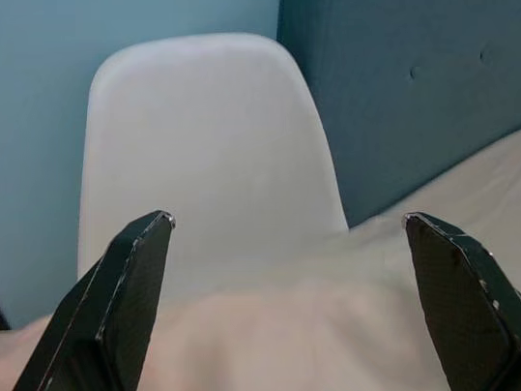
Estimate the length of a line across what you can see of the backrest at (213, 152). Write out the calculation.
Actual size ≈ 29.6 cm
Edge pixels: (83, 166), (325, 141)
Size in pixels = sqrt((325 - 83)^2 + (166 - 141)^2) = 243 px
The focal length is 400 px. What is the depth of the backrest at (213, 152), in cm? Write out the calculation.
Distance = focal length * actual size / size in pixels = 400 * 29.6 / 243 = 48.7 cm
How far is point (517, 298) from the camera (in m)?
0.07
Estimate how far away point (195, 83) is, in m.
0.47
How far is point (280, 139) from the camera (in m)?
0.52
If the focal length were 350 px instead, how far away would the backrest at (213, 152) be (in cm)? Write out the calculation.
Distance = focal length * actual size / size in pixels = 350 * 29.6 / 243 = 42.6 cm
